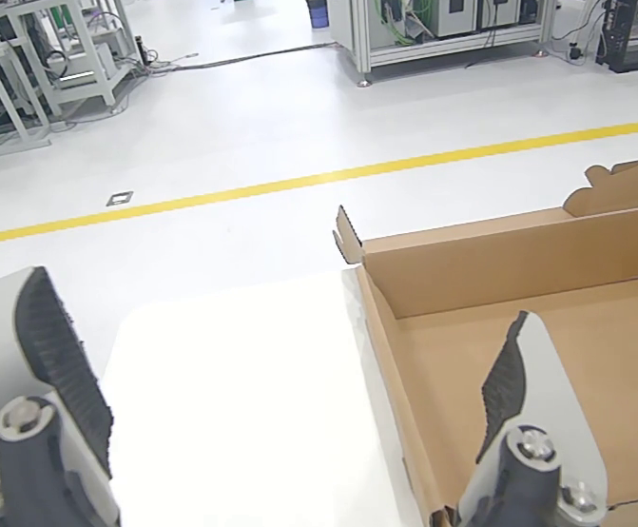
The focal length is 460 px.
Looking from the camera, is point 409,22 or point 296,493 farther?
point 409,22

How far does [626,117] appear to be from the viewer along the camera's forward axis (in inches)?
87.80

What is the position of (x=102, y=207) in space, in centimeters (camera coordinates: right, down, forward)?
(-107.0, -27.8, 218.0)

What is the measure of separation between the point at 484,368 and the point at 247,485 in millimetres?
201

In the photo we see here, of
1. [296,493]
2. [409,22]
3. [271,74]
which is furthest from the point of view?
[271,74]

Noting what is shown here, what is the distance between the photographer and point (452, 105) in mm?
2580

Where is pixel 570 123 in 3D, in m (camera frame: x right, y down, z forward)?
(1.185, -0.659, 2.254)

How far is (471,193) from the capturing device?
6.162 ft

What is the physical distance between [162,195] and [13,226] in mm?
769

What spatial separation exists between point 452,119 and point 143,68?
9.209ft

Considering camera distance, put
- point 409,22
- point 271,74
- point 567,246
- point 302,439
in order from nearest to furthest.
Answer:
1. point 302,439
2. point 567,246
3. point 409,22
4. point 271,74

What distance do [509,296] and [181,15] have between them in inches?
245.60

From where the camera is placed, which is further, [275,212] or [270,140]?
[270,140]

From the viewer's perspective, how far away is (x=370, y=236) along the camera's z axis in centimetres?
173.0

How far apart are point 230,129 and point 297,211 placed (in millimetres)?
1072

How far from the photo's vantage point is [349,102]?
110.69 inches

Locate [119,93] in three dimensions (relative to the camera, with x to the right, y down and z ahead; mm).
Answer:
(-1599, -1367, 3585)

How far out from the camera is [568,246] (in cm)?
41.0

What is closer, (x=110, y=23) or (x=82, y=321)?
(x=82, y=321)

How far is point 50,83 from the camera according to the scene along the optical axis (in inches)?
129.23

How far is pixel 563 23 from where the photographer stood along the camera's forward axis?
9.816ft

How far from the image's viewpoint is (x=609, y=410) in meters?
0.320

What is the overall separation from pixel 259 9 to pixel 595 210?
18.814 feet
